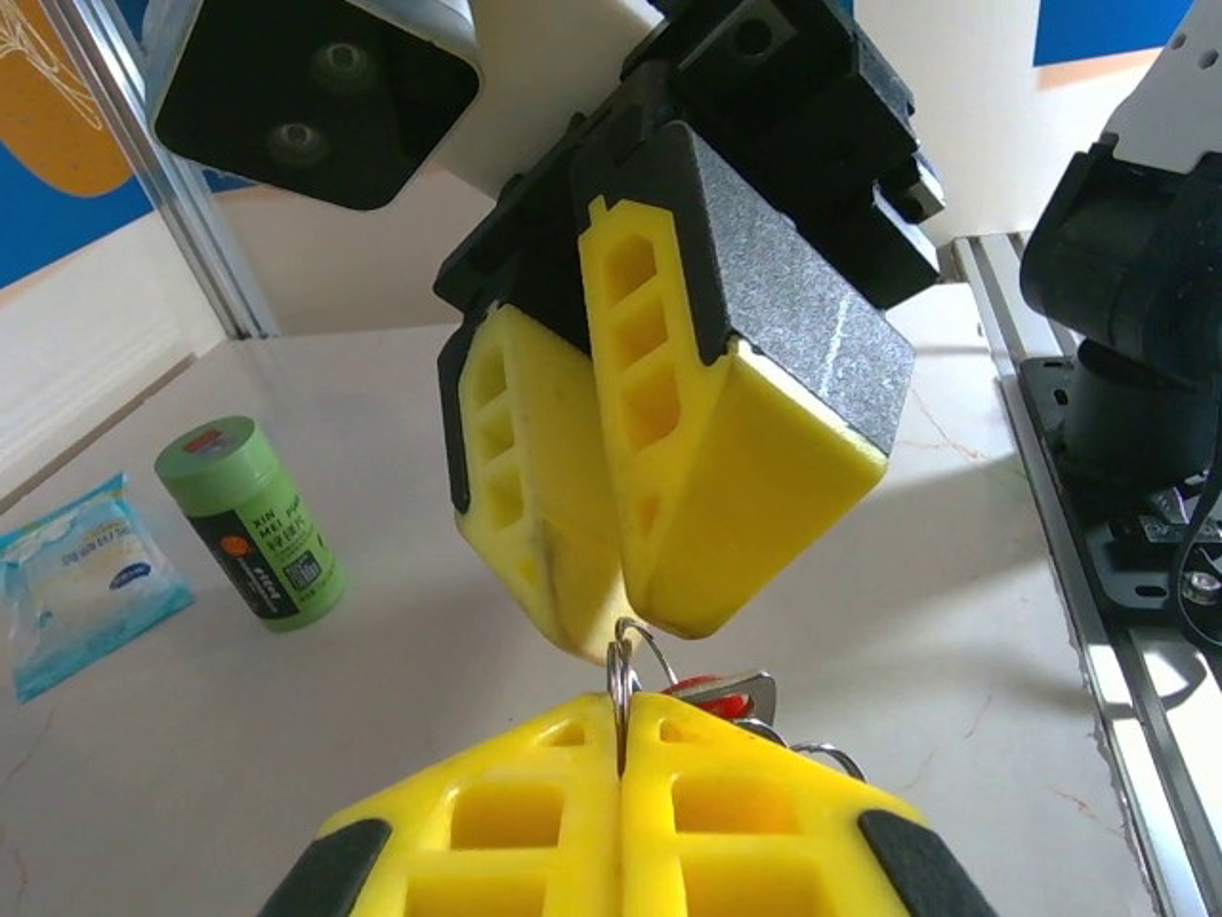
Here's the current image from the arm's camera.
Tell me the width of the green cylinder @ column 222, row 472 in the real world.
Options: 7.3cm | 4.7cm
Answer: 4.7cm
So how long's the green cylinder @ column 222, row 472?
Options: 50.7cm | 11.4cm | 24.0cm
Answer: 11.4cm
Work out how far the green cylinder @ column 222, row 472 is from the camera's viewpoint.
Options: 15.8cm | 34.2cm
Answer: 34.2cm
